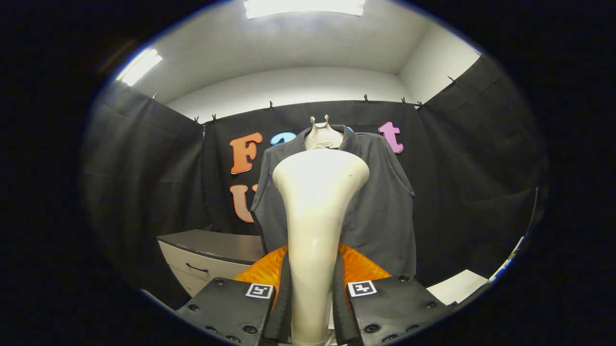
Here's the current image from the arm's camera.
1. What's the depth to the garment steamer at (315, 226)?
A. 0.050 m
B. 0.237 m
C. 0.109 m
C
2. Which is closer to the camera if you compare the dark shirt at (380, 206) and the point at (294, 61)?
A. the dark shirt at (380, 206)
B. the point at (294, 61)
A
3. Measure the straight-line distance from the garment steamer at (315, 226) to the grey desk at (211, 248).
A. 0.605 m
B. 0.333 m
C. 0.184 m
D. 1.098 m
A
4. what is distance of the point at (183, 123) to the camera
A. 0.935 m
B. 0.521 m
A
5. For the point at (263, 145) and the grey desk at (211, 248), whose distance to the camera is larger?
A. the point at (263, 145)
B. the grey desk at (211, 248)
A
6. Could you estimate how far the point at (404, 124) is from the camera?
A. 0.532 m
B. 1.154 m
B
7. Which is the more distant of the point at (294, 149) and the point at (334, 226)?
A. the point at (334, 226)
B. the point at (294, 149)
B
8. Depth of the point at (321, 76) from the viewer?
A. 3.878 m
B. 2.588 m
C. 1.727 m
C
